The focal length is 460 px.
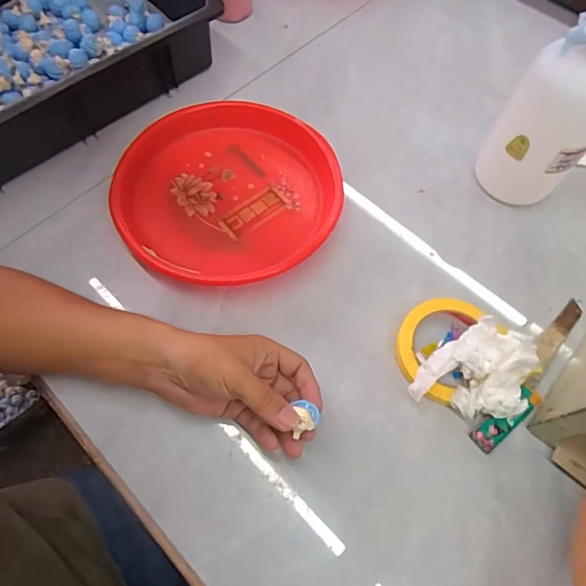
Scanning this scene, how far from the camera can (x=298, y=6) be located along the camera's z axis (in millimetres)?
683

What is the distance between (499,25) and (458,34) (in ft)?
0.26

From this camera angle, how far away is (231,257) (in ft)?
1.61

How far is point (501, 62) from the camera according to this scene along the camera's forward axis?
26.13 inches

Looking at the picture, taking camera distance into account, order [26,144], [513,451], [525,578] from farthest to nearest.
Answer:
[26,144] > [513,451] > [525,578]

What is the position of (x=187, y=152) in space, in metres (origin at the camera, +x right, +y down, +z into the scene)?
(-0.130, -0.174, 0.556)

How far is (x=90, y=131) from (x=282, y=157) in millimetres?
244

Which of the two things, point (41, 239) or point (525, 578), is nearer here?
point (525, 578)

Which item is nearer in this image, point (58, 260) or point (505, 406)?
point (505, 406)

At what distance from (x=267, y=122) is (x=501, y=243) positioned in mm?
314

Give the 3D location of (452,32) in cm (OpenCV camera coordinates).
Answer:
(23.7, -39.0, 67.5)

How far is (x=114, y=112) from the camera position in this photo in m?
0.57

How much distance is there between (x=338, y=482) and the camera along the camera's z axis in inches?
16.57

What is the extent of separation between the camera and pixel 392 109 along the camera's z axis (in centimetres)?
60.0

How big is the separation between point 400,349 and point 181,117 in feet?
1.24

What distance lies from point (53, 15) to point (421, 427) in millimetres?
719

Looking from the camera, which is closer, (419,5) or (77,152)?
(77,152)

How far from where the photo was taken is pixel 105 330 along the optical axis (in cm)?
39.7

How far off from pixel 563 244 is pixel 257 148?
14.90 inches

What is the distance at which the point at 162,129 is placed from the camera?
54.7 cm

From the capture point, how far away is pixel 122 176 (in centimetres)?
51.1

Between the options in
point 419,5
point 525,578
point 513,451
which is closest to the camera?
point 525,578

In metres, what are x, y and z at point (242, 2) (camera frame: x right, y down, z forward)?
(-0.074, -0.423, 0.649)
